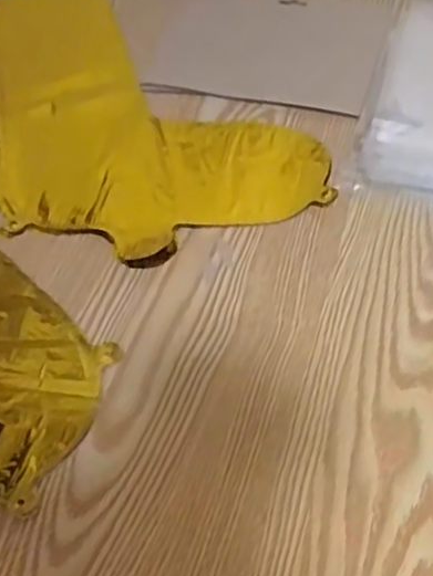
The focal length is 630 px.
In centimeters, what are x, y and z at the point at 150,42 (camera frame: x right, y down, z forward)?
(-6.4, -23.7, 64.6)

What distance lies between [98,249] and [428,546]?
0.298m

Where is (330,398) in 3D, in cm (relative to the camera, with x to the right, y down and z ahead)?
(6.9, 6.7, 37.4)

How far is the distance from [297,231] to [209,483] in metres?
0.204

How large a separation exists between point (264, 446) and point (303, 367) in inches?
2.36

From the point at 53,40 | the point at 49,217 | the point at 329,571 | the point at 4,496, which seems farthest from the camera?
the point at 53,40

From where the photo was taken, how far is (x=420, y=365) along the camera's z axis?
384 millimetres

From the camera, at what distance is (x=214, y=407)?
1.235ft

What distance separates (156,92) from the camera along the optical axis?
59.3 centimetres

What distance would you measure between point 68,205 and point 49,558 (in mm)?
276

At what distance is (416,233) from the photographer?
45.5 centimetres

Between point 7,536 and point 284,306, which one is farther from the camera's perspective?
point 284,306

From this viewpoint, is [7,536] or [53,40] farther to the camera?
[53,40]

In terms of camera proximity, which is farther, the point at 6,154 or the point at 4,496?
the point at 6,154

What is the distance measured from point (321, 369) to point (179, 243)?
14.6cm

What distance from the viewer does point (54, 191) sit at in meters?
0.513

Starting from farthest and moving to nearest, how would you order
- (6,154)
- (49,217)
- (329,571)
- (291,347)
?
(6,154) > (49,217) > (291,347) > (329,571)

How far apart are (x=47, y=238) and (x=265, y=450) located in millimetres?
242

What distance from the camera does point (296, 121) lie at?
0.552 m

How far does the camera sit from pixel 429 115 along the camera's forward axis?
51.5 cm

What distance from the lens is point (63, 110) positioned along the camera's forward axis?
1.933 feet

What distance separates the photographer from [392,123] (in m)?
0.511

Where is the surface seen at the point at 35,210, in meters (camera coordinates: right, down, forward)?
(-0.139, -0.059, 0.499)
